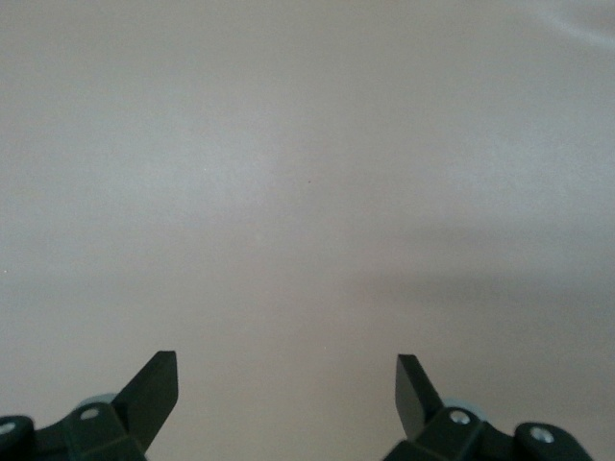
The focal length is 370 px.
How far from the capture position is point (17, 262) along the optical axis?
620 millimetres

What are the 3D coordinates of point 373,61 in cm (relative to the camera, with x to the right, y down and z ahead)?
(9.7, -26.6, 57.0)

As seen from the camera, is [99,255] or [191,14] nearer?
[191,14]

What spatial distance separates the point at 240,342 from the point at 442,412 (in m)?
0.546

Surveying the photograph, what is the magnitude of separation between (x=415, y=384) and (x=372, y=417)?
55.9 centimetres

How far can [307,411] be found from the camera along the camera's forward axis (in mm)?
621

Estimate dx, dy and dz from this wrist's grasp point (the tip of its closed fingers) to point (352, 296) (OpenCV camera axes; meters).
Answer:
(0.078, 0.037, 0.437)

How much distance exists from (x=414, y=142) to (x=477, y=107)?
109 millimetres

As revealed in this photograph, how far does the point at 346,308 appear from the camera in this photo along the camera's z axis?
604 mm

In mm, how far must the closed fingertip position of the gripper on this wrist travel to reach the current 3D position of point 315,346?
463

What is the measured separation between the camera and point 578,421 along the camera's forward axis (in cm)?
60.3

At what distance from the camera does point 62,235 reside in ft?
2.011

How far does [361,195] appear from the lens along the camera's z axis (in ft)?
1.930

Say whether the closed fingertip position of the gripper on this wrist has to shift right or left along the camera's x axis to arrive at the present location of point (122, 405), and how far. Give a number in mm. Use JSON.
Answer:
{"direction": "left", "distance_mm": 49}

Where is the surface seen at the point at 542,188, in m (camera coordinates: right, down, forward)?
(0.361, -0.072, 0.576)

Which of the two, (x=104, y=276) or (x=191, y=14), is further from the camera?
(x=104, y=276)

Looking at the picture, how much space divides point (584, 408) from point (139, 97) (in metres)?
0.876

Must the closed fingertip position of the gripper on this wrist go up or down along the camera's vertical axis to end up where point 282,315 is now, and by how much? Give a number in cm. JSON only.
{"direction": "down", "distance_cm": 7.0}

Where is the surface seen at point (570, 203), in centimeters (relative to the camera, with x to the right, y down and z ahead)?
(40.5, -4.9, 57.6)

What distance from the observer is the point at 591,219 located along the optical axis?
0.576 meters

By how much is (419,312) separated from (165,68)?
22.07 inches

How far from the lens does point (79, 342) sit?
2.057ft

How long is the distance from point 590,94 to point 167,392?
2.275 ft

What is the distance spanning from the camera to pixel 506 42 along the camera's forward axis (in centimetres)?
56.0
